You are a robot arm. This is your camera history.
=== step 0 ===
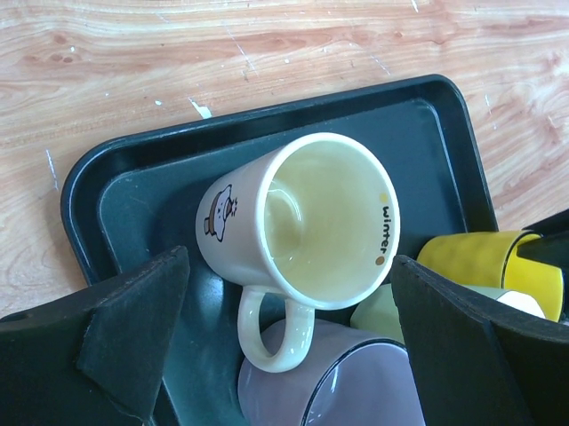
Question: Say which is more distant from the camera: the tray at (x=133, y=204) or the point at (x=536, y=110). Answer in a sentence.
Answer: Looking at the tray at (x=133, y=204) and the point at (x=536, y=110), the one further back is the point at (x=536, y=110).

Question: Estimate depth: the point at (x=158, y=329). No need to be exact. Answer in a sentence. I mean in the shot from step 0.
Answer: The z-distance from the camera to the point at (x=158, y=329) is 12 cm.

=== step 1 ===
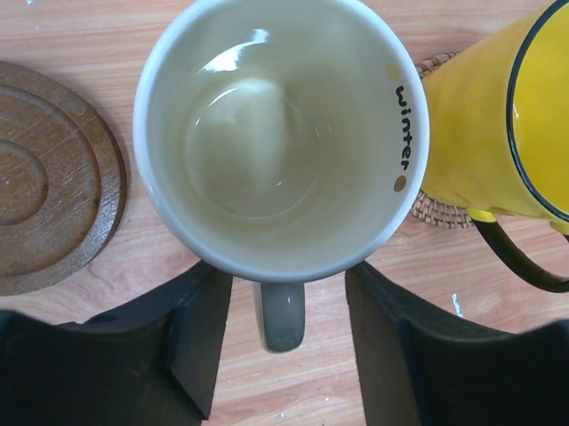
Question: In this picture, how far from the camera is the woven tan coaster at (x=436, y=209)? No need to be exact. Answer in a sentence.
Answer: Along the camera's viewing axis, the woven tan coaster at (x=436, y=209) is 21 cm out.

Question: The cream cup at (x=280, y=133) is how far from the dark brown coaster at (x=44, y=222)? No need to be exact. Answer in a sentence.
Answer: Measured point to point, the dark brown coaster at (x=44, y=222) and the cream cup at (x=280, y=133) are 12 cm apart.

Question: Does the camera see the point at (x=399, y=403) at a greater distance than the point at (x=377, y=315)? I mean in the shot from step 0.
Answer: No.

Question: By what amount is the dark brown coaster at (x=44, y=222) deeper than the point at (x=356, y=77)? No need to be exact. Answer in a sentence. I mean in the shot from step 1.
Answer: The dark brown coaster at (x=44, y=222) is farther from the camera than the point at (x=356, y=77) by 5 cm.

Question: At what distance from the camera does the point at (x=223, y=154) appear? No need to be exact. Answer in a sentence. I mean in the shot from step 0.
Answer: The point at (x=223, y=154) lies at roughly 23 cm from the camera.

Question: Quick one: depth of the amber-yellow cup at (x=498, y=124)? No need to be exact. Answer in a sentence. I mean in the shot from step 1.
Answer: Relative to the camera, the amber-yellow cup at (x=498, y=124) sits at a depth of 12 cm.

